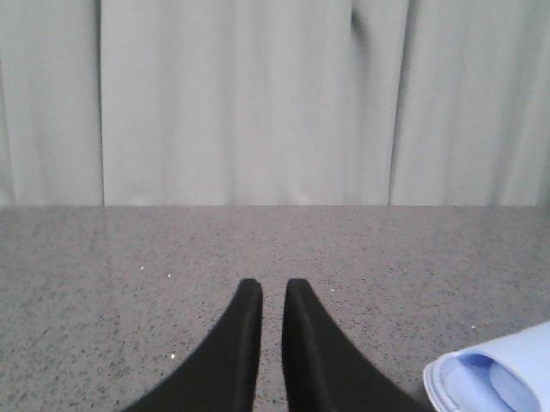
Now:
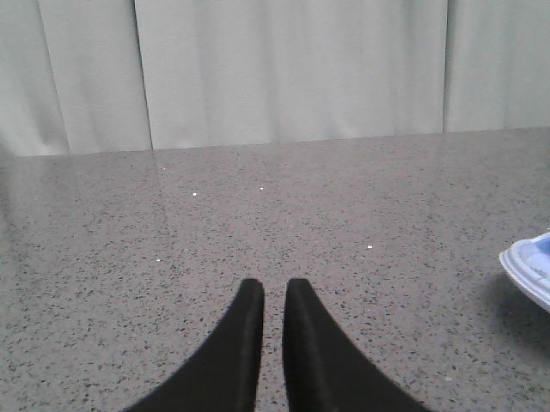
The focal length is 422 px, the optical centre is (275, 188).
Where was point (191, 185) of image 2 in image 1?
[139, 256]
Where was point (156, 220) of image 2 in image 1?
[100, 299]
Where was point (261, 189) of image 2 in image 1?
[211, 264]
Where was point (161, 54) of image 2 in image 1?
[121, 115]
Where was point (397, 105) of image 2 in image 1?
[347, 176]
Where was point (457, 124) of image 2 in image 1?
[401, 197]
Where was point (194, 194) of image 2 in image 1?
[142, 268]
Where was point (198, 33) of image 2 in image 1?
[160, 98]
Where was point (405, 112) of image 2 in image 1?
[354, 183]
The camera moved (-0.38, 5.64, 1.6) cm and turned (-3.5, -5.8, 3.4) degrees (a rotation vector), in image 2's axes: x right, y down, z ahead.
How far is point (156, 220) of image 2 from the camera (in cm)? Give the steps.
Match in image 1: (100, 299)
Lens distortion: small
With the camera's turn undone = (100, 299) rotated by (3.5, 5.8, -3.4) degrees = (156, 277)
Parallax in y = 277 - 220 = 57 px
Pixels from centre = 277 - 188 = 89 px
Depth = (focal length · move down - pixels from centre · move ahead) / parallax = (422 · 5.64 - 89 · 1.6) / 57 = (2380.08 - 142.4) / 57 = 2237.68 / 57 = 39.3 cm
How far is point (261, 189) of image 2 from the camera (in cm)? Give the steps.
Match in image 1: (211, 264)
Lens distortion: small
With the camera's turn undone = (211, 264) rotated by (3.5, 5.8, -3.4) degrees = (258, 239)
Parallax in y = 239 - 189 = 50 px
Pixels from centre = 239 - 188 = 51 px
Depth = (focal length · move down - pixels from centre · move ahead) / parallax = (422 · 5.64 - 51 · 1.6) / 50 = (2380.08 - 81.6) / 50 = 2298.48 / 50 = 46.0 cm
